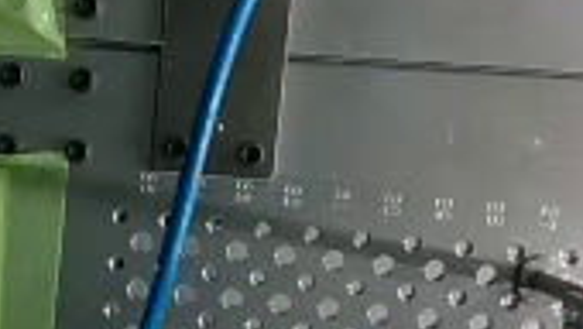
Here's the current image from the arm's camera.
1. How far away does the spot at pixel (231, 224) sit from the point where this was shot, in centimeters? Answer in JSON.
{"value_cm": 42.8}
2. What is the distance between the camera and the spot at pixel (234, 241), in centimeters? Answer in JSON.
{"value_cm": 42.8}
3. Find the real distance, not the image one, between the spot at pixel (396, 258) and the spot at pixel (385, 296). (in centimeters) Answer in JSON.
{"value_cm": 1.6}
